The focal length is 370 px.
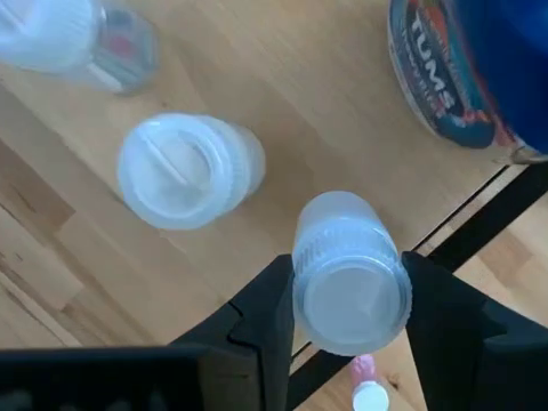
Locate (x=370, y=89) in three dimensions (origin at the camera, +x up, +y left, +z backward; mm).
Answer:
(48, -40, -151)

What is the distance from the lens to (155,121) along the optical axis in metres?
0.100

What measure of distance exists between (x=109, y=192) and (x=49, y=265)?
0.085m

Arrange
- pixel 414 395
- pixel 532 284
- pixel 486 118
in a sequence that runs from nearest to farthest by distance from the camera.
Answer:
pixel 486 118 < pixel 532 284 < pixel 414 395

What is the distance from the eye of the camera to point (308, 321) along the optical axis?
9.2 cm

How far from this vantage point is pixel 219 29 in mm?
153

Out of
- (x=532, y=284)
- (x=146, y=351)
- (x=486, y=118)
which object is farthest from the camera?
(x=532, y=284)

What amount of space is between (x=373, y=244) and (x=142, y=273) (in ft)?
0.922

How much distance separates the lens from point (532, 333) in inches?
2.25

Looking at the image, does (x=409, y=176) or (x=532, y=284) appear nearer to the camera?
(x=409, y=176)

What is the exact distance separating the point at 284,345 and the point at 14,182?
1.078ft

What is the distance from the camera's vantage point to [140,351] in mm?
37

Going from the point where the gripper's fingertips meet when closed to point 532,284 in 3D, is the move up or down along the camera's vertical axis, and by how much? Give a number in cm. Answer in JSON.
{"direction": "down", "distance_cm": 5.2}

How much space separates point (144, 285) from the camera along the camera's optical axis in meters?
0.334

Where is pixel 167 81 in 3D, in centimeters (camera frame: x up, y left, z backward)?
(5.1, 4.4, -15.8)

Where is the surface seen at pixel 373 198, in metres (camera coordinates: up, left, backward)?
(0.003, -0.044, -0.158)

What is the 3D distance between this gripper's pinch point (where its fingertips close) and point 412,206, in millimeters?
66

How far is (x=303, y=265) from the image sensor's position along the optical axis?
94mm

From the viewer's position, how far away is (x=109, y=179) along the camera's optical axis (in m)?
0.168

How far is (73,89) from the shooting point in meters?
0.163

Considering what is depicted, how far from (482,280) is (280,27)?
11.02 inches

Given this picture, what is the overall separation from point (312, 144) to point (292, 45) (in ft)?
0.134

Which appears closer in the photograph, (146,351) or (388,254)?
(146,351)

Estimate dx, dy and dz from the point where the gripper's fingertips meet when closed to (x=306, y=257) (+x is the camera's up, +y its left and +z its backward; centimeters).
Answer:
(0.5, 1.3, 1.1)

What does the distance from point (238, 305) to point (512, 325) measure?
5.1cm

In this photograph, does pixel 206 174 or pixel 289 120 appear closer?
pixel 206 174

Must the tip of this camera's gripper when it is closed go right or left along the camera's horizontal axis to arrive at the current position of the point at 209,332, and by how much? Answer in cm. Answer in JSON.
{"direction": "left", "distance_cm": 3.3}
